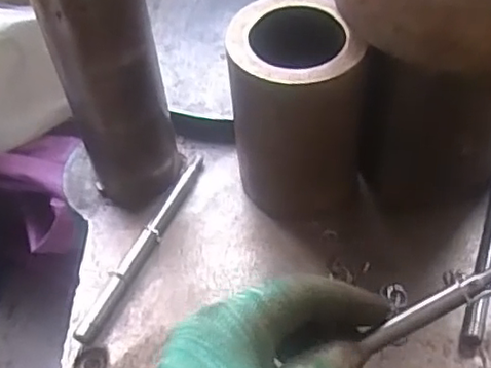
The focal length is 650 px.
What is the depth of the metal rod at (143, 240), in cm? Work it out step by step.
Edge pixels: (200, 154), (78, 343)
Physical size ≈ 15.4 cm
Size in the image = sqrt((200 - 78)^2 + (343 - 154)^2) = 225 px
Distance from the camera = focal length * physical size / size in the image = 650 * 15.4 / 225 = 44.5 cm
